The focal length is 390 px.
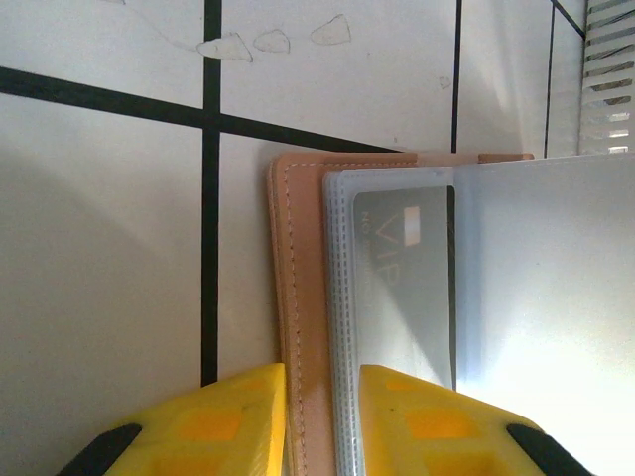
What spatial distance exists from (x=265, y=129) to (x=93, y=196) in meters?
0.040

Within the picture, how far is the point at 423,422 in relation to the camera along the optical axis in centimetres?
7.1

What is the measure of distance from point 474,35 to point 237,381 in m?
0.154

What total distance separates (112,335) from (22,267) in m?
0.019

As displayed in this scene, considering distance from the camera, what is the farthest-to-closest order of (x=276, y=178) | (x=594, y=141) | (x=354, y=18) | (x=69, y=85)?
1. (x=594, y=141)
2. (x=354, y=18)
3. (x=276, y=178)
4. (x=69, y=85)

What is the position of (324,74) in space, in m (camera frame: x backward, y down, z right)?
(-0.102, -0.043, 0.002)

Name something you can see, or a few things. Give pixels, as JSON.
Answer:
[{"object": "dark grey card", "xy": [407, 278]}]

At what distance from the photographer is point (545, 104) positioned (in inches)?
8.24

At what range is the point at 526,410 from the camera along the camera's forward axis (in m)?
0.127

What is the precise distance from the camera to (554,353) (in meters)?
0.119

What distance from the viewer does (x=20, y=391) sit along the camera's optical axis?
62 mm

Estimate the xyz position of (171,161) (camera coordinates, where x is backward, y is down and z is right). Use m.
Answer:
(-0.076, -0.015, -0.028)

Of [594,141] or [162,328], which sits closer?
[162,328]

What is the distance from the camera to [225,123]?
0.084 metres

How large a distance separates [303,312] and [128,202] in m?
0.045

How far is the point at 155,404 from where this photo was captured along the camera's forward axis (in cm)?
7.7

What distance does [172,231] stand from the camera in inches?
3.05

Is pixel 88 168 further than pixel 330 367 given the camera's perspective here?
No
